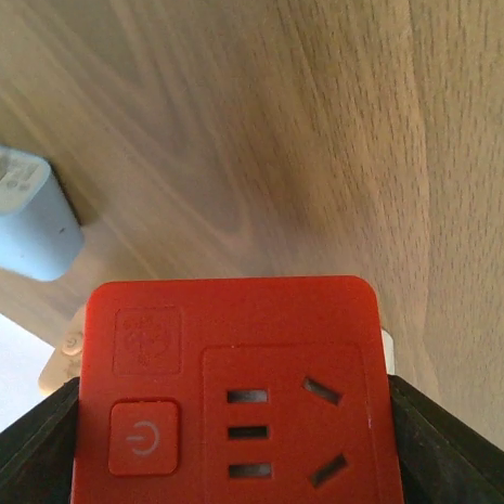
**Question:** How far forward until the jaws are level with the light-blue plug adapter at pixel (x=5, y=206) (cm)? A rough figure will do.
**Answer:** 5 centimeters

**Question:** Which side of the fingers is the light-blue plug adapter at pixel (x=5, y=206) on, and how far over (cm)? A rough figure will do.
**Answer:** 7 centimeters left

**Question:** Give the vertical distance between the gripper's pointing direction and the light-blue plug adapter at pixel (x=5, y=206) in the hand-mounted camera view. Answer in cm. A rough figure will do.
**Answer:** 3 centimeters up

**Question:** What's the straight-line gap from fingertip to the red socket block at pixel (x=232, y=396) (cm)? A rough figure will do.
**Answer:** 2 centimeters

